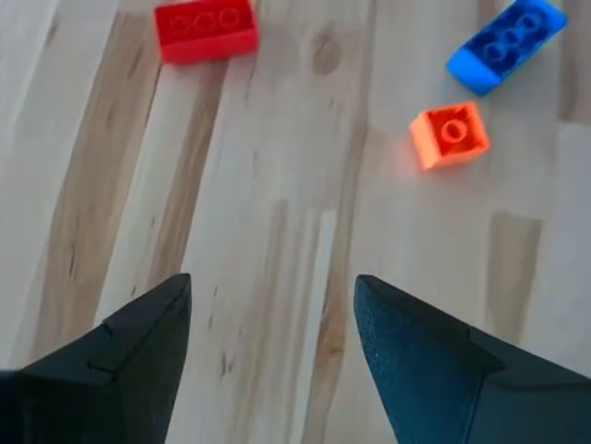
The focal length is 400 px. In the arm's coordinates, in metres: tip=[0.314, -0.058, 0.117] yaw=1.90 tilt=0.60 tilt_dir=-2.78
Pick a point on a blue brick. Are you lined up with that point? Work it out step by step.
Blue brick: at (506, 45)
Where the gripper would land if it went straight down: (266, 313)
Gap right in the picture ≈ 0.153 m
Gap up in the picture ≈ 0.163 m
Picture right, in the arm's axes = (cos(yaw), sin(yaw)) = (cos(1.90), sin(1.90)) = (-0.323, 0.946)
Picture up, in the arm's axes = (-sin(yaw), cos(yaw)) = (-0.946, -0.323)
Move = gap right × picture right + gap up × picture up = 0.153 × (-0.323, 0.946) + 0.163 × (-0.946, -0.323) = (-0.204, 0.092) m
Goal = tip + move = (0.314, -0.058) + (-0.204, 0.092) = (0.110, 0.034) m
Distance to move = √((-0.204)² + 0.092²) = 0.224 m
Lined up (within 0.02 m)? 0.224 ≥ 0.02, so no
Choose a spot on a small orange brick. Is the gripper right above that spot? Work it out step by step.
Small orange brick: at (451, 133)
Where the gripper would land if it went straight down: (266, 313)
Gap right in the picture ≈ 0.113 m
Gap up in the picture ≈ 0.105 m
Picture right, in the arm's axes = (cos(yaw), sin(yaw)) = (cos(1.90), sin(1.90)) = (-0.323, 0.946)
Picture up, in the arm's axes = (-sin(yaw), cos(yaw)) = (-0.946, -0.323)
Move = gap right × picture right + gap up × picture up = 0.113 × (-0.323, 0.946) + 0.105 × (-0.946, -0.323) = (-0.136, 0.073) m
Goal = tip + move = (0.314, -0.058) + (-0.136, 0.073) = (0.178, 0.015) m
Distance to move = √((-0.136)² + 0.073²) = 0.154 m
Lined up (within 0.02 m)? 0.154 ≥ 0.02, so no
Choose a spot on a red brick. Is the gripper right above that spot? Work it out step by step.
Red brick: at (205, 28)
Where the gripper would land if it went straight down: (266, 313)
Gap right in the picture ≈ -0.038 m
Gap up in the picture ≈ 0.178 m
Picture right, in the arm's axes = (cos(yaw), sin(yaw)) = (cos(1.90), sin(1.90)) = (-0.323, 0.946)
Picture up, in the arm's axes = (-sin(yaw), cos(yaw)) = (-0.946, -0.323)
Move = gap right × picture right + gap up × picture up = -0.038 × (-0.323, 0.946) + 0.178 × (-0.946, -0.323) = (-0.156, -0.093) m
Goal = tip + move = (0.314, -0.058) + (-0.156, -0.093) = (0.158, -0.151) m
Distance to move = √((-0.156)² + (-0.093)²) = 0.182 m
Lined up (within 0.02 m)? 0.182 ≥ 0.02, so no
